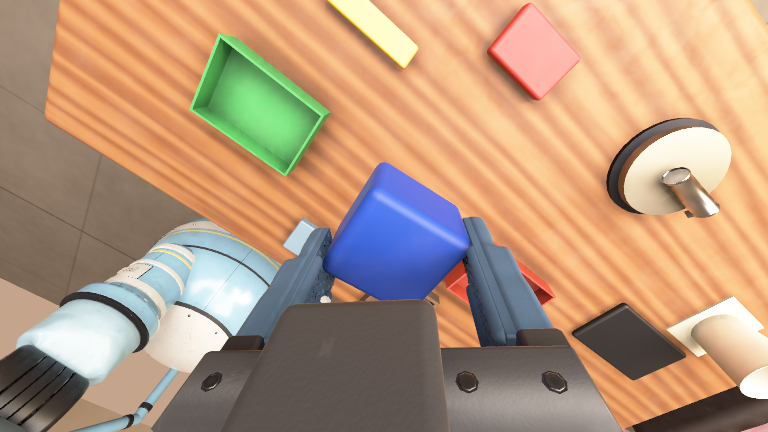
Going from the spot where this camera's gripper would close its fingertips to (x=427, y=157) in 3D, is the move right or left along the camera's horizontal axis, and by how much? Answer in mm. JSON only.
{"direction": "right", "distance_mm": 56}

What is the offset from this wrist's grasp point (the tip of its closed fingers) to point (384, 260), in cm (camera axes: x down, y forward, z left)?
(0.5, -2.7, 0.7)

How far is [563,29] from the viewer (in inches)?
12.69

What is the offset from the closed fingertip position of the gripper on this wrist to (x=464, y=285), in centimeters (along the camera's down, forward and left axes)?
(11.1, 34.6, -13.9)

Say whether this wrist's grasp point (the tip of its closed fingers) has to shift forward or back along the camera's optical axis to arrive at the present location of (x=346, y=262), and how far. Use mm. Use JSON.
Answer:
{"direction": "back", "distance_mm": 25}

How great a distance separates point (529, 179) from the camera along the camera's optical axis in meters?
0.407

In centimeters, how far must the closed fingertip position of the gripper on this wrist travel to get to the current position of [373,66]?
28.8

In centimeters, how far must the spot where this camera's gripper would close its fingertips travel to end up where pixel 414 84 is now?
27.9

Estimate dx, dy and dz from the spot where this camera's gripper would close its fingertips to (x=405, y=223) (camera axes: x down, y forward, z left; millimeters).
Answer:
(-12, -37, -2)

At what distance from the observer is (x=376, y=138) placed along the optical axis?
15.64 inches

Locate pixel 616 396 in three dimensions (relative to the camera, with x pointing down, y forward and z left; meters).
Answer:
(0.402, 0.616, -0.518)

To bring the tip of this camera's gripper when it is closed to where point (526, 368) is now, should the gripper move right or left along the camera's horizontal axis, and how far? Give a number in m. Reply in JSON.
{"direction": "right", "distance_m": 0.024}

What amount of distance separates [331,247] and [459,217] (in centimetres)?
6.7

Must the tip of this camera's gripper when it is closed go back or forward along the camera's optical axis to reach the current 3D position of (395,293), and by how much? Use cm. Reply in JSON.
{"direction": "back", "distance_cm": 1.8}

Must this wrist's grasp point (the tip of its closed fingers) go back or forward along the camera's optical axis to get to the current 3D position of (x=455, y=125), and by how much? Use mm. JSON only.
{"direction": "forward", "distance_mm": 223}

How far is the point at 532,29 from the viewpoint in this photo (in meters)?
0.307

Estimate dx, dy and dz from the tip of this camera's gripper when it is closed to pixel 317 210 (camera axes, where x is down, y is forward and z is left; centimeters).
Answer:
(-2.5, 30.2, 11.8)

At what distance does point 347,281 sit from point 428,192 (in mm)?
63

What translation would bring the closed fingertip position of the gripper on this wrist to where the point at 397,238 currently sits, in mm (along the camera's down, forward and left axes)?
(-6, -33, 1)

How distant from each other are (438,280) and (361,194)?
0.057 meters
